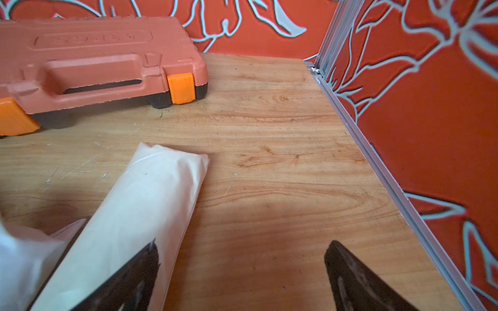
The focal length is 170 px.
jaw alignment to the orange plastic case at (73,63)	20.9 cm to the left, 8.3 cm up
the orange plastic case at (73,63) depth along approach from the jaw tips	17.0 cm
